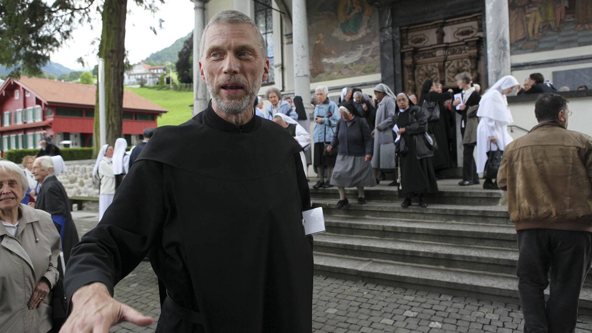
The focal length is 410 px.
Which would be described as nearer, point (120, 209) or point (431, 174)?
point (120, 209)

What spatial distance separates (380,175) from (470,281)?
4.52 meters

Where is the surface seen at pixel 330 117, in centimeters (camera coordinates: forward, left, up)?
(820, -70, 97)

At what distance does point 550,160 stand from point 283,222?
2.79 m

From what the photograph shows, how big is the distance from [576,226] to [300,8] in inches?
362

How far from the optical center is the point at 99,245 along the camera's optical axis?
122cm

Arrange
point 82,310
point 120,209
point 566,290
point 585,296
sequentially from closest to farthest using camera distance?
point 82,310
point 120,209
point 566,290
point 585,296

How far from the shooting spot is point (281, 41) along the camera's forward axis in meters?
15.3

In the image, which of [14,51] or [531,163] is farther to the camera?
[14,51]

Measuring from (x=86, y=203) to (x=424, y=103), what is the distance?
35.9 ft

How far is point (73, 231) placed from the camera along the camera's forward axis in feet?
16.1

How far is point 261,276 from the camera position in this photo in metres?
1.46

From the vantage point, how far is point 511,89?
255 inches

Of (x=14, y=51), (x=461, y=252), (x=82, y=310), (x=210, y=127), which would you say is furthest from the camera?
(x=14, y=51)

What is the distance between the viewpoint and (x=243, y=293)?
55.5 inches

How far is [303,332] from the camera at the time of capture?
1555mm

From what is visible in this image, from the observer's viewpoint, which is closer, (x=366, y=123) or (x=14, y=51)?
(x=366, y=123)

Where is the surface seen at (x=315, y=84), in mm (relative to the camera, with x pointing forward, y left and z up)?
(14375, -692, 2872)

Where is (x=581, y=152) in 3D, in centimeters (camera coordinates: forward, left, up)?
(327, -226, 11)

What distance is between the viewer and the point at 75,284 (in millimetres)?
1084

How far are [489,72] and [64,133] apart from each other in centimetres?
3892

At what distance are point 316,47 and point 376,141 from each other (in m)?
7.52

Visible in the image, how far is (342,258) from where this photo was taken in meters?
6.14
